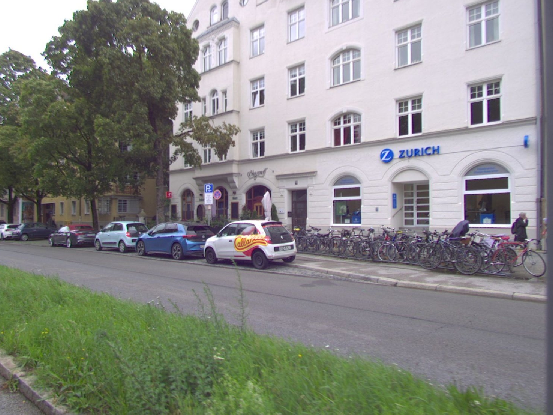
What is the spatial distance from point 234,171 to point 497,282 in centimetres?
1980

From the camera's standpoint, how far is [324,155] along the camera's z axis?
22258 mm

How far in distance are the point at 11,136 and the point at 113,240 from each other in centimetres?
1838

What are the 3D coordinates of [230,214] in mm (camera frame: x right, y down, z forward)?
(-3343, 454, 27063)

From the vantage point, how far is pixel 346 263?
13.0 metres

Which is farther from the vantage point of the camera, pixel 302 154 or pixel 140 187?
pixel 140 187

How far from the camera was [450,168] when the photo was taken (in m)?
18.0

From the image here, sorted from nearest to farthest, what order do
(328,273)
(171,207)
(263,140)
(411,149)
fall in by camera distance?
(328,273)
(411,149)
(263,140)
(171,207)

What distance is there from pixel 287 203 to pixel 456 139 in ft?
33.6

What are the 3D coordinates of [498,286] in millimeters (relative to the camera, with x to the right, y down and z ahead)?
(4861, 1680, 8494)

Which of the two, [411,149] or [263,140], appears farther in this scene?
[263,140]

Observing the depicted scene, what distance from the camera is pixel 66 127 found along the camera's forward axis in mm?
23055

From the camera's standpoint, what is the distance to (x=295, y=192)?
24.1m

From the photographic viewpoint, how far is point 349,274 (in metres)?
10.5

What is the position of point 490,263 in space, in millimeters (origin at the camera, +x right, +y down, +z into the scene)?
(5571, 1417, 10058)

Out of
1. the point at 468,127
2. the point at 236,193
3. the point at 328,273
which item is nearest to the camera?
the point at 328,273

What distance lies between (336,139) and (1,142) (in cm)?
2622

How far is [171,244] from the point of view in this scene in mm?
15272

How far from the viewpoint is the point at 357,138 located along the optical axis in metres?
21.7

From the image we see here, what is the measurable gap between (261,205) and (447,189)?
38.7 ft

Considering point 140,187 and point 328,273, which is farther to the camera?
point 140,187

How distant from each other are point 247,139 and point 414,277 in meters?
18.5

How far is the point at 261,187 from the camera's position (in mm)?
25626
